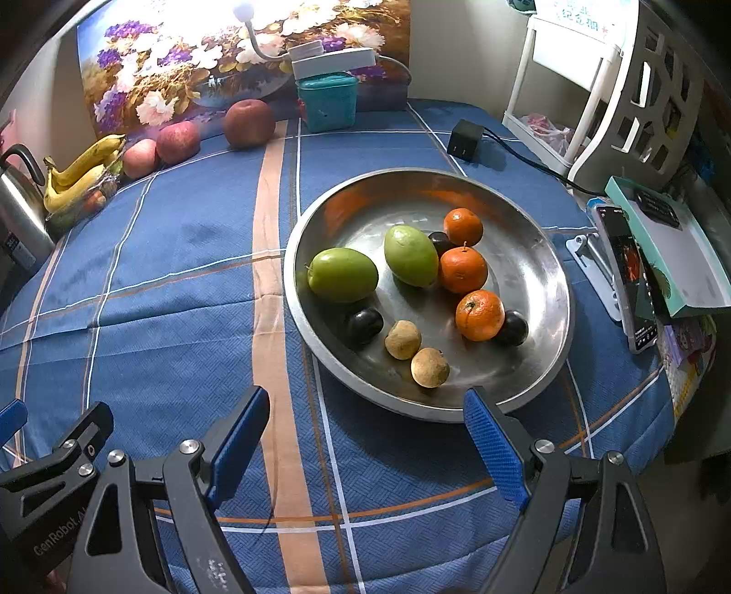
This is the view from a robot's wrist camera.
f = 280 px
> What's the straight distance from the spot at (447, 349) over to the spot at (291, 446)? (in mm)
Around 128 millimeters.
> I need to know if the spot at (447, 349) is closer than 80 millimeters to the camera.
No.
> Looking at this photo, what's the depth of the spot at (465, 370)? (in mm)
191 millimeters, roughly.
